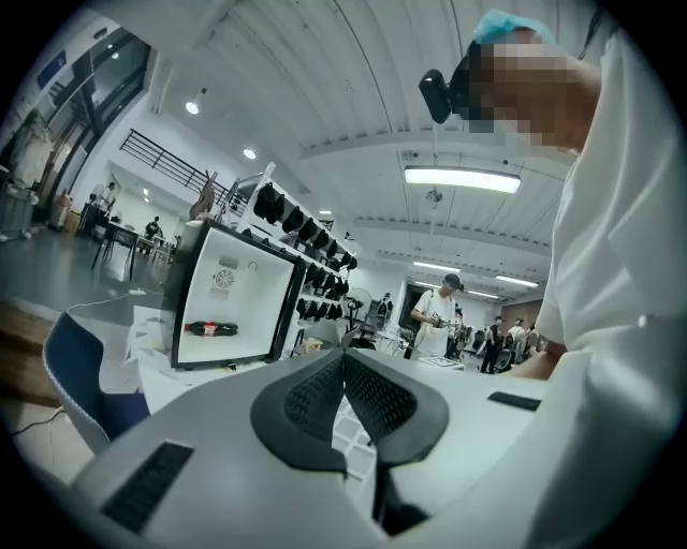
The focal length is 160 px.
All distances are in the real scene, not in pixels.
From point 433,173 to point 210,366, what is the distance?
211.7 cm

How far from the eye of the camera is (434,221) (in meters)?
2.653

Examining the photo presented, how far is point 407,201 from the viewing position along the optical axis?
253.3 cm

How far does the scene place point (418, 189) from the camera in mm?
2159

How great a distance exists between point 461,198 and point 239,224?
9.186ft

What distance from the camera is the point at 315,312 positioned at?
6.614 ft

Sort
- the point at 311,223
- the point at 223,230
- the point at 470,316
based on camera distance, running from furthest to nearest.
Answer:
the point at 470,316
the point at 311,223
the point at 223,230

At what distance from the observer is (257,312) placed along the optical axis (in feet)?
2.353

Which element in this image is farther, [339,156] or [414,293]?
[414,293]

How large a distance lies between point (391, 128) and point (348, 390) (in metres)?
2.109

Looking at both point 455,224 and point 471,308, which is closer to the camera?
point 455,224

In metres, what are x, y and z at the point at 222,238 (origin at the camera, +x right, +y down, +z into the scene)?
(-0.388, -0.114, 0.449)

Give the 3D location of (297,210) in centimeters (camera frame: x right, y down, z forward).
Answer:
(-42.0, -59.0, 142.8)

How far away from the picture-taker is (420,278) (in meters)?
4.390

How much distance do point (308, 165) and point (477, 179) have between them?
2172 mm

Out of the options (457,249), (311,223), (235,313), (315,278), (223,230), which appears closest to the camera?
(223,230)

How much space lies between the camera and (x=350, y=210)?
341.4cm

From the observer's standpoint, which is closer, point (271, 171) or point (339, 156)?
point (271, 171)

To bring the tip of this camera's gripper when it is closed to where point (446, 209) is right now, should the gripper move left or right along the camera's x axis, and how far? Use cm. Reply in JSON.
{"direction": "right", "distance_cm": 173.1}

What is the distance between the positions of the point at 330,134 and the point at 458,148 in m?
1.451

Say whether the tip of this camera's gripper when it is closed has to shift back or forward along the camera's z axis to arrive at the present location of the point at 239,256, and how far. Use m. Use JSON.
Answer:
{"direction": "forward", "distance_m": 0.554}

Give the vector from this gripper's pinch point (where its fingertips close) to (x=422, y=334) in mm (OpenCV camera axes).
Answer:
(882, 624, 1545)

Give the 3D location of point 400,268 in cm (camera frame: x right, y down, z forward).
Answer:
(160.6, -14.5, 435.1)

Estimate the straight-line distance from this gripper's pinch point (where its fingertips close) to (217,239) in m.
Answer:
0.590

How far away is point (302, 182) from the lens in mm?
2571

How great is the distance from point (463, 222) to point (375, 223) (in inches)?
71.01

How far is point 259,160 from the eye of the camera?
2390 mm
